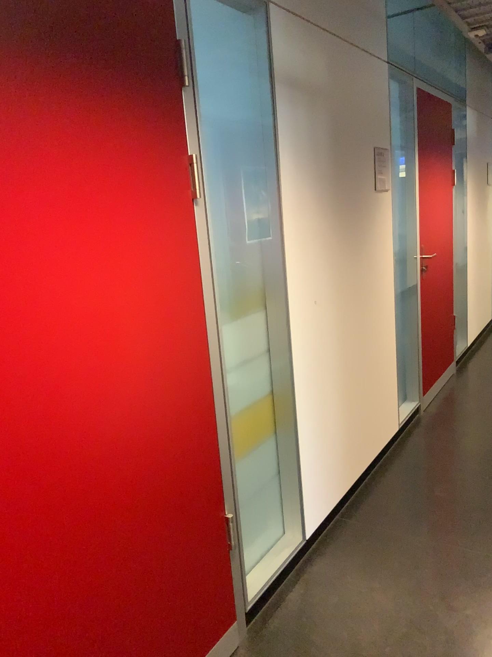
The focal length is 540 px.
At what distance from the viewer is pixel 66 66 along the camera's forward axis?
1.19 metres

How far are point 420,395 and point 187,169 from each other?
2.92 m

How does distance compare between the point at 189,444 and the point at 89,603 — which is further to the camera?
the point at 189,444

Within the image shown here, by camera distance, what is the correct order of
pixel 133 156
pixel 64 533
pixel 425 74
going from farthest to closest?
pixel 425 74, pixel 133 156, pixel 64 533

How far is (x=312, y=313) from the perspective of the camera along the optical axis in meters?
2.26

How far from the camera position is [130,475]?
1412 mm

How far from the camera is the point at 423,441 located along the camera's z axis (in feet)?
10.8

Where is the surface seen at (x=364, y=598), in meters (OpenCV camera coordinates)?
(0.44, 1.03, 2.04)

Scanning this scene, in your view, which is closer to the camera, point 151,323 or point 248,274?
point 151,323

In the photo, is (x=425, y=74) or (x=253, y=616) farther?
(x=425, y=74)

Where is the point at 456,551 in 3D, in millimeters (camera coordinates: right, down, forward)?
(871, 949, 2248)

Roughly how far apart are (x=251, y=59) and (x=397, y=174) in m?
1.51

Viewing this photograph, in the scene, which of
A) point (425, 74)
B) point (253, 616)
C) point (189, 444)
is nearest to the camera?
point (189, 444)

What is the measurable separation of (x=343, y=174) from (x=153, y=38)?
128 cm

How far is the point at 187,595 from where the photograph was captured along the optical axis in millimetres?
1638

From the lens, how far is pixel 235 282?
2.04m

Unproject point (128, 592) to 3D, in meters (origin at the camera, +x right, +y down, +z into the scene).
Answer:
(-0.30, 0.70, 1.42)

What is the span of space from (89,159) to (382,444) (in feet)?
7.87

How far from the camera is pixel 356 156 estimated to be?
262cm

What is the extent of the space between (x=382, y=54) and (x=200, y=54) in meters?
1.53

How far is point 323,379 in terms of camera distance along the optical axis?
2.38 meters

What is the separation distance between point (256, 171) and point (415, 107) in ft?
6.18

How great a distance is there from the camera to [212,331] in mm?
1705
